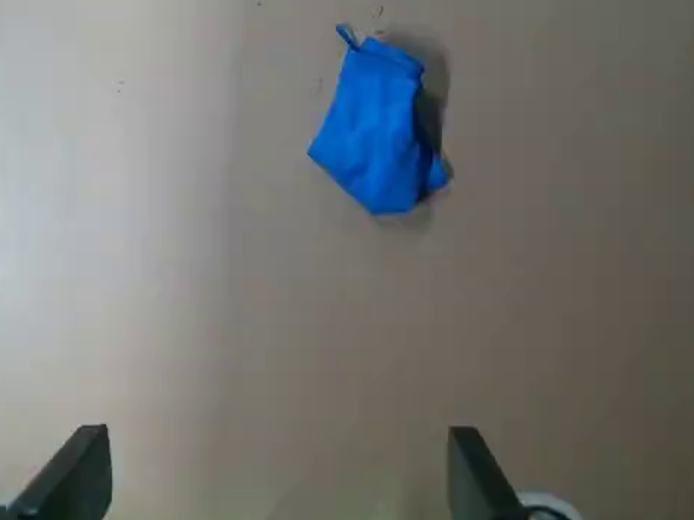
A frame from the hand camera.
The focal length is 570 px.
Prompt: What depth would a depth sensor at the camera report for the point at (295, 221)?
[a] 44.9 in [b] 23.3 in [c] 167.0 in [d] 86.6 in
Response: b

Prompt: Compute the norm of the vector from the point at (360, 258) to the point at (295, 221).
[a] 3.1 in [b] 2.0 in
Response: a

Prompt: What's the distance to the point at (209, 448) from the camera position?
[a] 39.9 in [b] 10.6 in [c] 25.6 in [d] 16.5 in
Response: c

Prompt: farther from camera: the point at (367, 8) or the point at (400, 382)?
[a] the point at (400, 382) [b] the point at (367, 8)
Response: a

